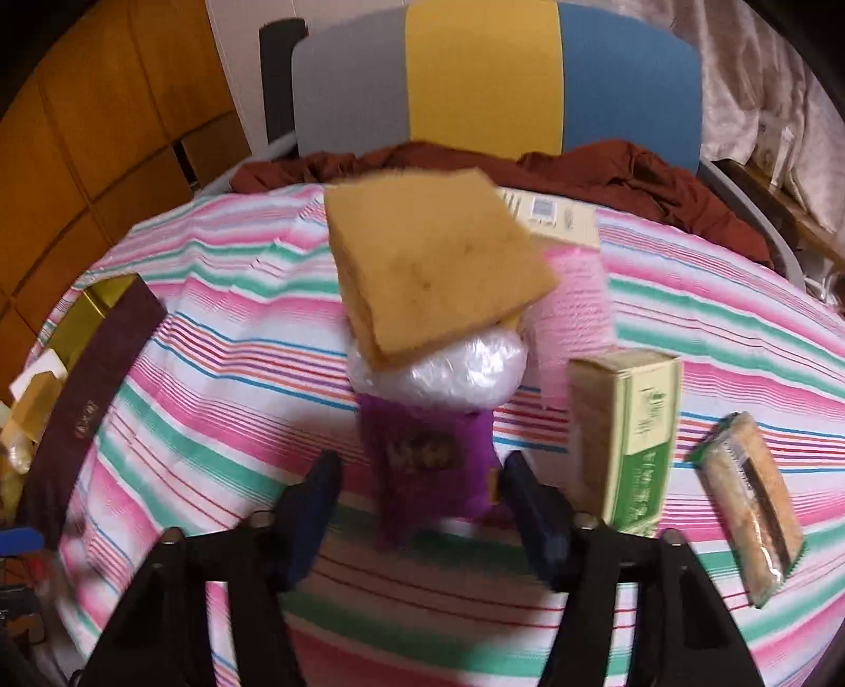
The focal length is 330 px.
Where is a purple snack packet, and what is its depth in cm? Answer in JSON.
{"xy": [435, 458], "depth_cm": 11.1}
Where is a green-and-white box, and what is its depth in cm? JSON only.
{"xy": [623, 395], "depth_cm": 7.7}
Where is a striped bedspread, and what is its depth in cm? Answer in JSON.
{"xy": [227, 406], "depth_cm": 16.7}
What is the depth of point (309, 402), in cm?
16.3
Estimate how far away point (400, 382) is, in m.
0.105
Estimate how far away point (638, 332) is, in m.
0.168
